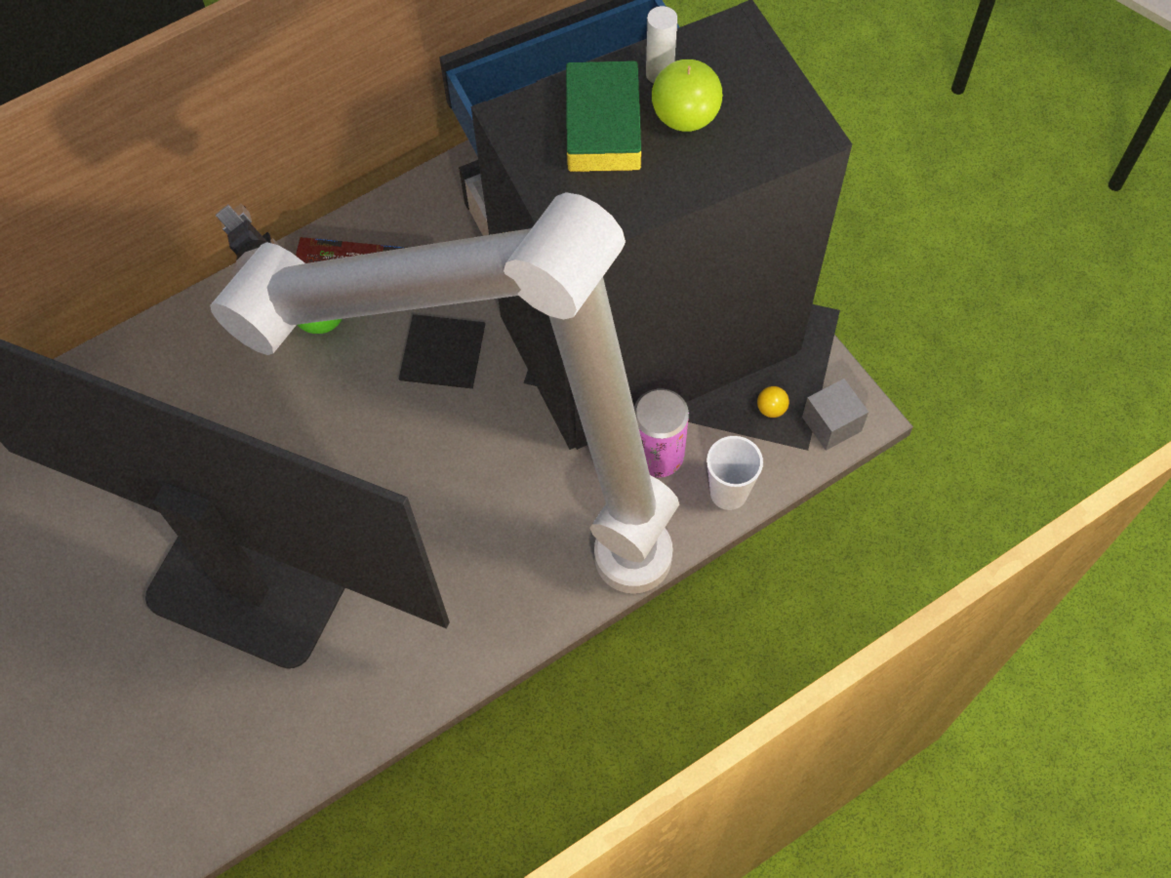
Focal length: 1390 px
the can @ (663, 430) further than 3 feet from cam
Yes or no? yes
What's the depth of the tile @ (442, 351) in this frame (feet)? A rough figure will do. 6
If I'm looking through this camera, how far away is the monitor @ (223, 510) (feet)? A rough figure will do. 5
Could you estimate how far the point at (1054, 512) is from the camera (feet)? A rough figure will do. 8
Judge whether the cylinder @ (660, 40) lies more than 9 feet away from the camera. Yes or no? no
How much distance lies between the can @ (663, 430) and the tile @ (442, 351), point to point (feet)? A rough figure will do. 1
